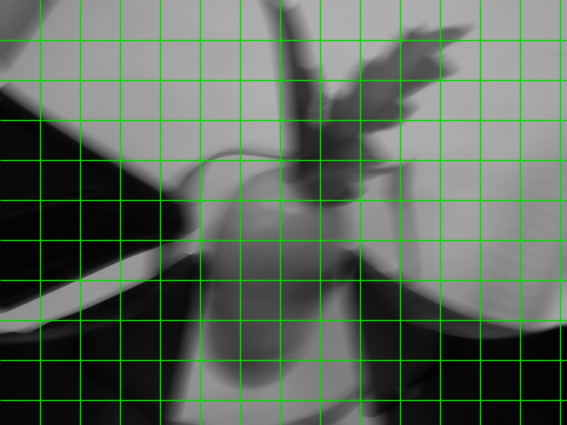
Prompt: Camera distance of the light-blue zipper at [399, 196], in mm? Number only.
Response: 295

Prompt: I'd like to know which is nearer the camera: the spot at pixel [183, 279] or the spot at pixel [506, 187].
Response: spot at pixel [183, 279]

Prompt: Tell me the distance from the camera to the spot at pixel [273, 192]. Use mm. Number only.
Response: 127

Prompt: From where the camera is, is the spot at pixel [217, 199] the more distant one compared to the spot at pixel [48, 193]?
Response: Yes.

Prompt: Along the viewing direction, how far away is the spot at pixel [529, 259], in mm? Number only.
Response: 255

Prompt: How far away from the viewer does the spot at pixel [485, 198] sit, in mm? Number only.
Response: 276

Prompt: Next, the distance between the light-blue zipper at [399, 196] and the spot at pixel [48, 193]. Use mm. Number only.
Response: 254

